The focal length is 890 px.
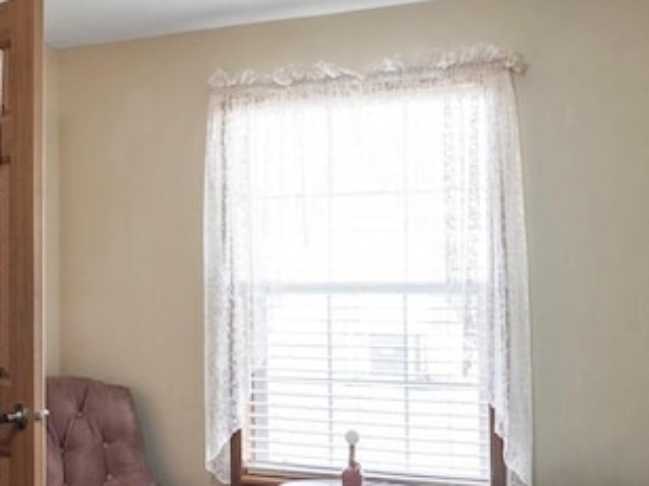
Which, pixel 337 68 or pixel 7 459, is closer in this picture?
pixel 7 459

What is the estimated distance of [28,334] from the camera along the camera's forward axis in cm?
236

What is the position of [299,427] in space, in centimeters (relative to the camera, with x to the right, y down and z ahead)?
(-10, 73, 352)

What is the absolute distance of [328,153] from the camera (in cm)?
347

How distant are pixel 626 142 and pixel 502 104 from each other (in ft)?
1.41

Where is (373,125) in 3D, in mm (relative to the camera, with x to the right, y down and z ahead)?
(174, -436, 3433)

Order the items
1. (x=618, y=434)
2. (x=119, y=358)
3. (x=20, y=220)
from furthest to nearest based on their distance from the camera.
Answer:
1. (x=119, y=358)
2. (x=618, y=434)
3. (x=20, y=220)

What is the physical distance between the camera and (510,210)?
325 centimetres

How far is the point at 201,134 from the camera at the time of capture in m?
3.66

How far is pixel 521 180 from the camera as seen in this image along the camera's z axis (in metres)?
3.26

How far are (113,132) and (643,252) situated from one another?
6.96ft

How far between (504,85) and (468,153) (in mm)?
263

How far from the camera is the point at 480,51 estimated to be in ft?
10.9

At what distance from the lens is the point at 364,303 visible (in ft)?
11.3

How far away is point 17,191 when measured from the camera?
2.41 meters

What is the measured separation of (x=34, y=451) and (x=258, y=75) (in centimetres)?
182

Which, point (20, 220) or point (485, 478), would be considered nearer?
point (20, 220)

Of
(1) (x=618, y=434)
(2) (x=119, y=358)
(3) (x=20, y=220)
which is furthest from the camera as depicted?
(2) (x=119, y=358)

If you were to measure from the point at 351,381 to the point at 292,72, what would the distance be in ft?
3.98

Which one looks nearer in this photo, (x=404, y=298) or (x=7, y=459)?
(x=7, y=459)

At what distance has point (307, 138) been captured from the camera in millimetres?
3493

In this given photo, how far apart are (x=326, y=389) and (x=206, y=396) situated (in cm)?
49

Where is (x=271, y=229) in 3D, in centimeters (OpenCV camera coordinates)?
(-21, -5, 352)
